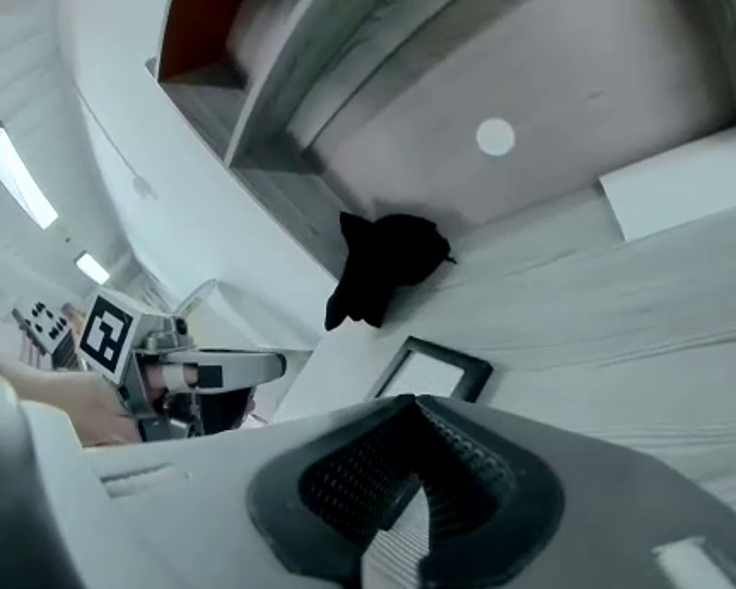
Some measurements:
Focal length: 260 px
Q: Depth estimate for the surface at [538, 354], please. Tell me briefly.
A: The depth is 167 millimeters.
Q: Using depth, how far is the surface at [538, 354] from the surface at [238, 200]? Tell me briefly.
A: Straight line: 794 millimeters.
Q: Calculate the distance from the surface at [542, 233] to the surface at [195, 193]. Tell me briefly.
A: It's about 1022 millimeters.
